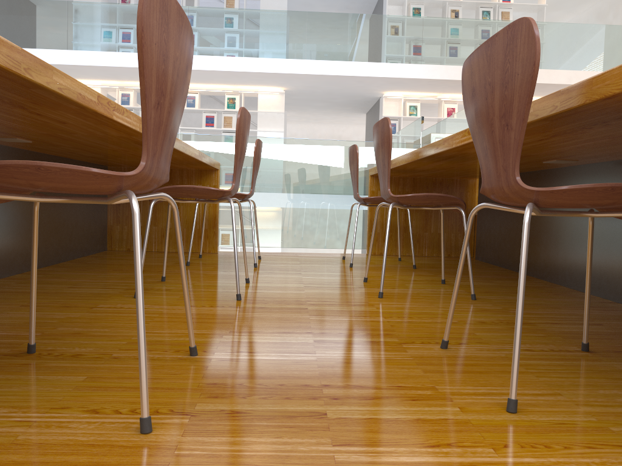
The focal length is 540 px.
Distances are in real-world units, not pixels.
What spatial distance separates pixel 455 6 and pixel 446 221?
286 inches

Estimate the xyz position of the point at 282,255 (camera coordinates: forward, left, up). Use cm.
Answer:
(360, 19, -15)

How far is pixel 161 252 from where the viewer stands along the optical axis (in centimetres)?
357

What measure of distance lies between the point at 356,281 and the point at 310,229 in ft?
4.45

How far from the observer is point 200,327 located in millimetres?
1486

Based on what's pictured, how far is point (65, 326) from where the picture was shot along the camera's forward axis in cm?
146

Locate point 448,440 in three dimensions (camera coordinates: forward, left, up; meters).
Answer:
(0.81, -0.21, -0.31)

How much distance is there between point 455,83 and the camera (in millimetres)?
8622

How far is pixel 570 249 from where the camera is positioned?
2.45m

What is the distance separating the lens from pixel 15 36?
8.18 meters

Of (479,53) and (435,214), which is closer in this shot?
(479,53)

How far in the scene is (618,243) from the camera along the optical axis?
2.10 meters

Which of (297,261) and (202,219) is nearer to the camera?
(297,261)

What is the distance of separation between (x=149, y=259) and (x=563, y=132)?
2381 millimetres

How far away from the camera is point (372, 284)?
2.40m

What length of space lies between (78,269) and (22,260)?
25 centimetres

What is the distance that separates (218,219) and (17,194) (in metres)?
2.70

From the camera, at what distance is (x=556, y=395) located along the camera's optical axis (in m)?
1.02

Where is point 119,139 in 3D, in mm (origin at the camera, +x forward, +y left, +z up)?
(1904, 675, 330)

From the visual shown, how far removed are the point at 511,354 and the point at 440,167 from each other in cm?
164

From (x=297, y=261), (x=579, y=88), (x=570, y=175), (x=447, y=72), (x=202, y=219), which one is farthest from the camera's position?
(x=447, y=72)

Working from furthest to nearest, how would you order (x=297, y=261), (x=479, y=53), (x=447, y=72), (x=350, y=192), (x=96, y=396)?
(x=447, y=72)
(x=350, y=192)
(x=297, y=261)
(x=479, y=53)
(x=96, y=396)
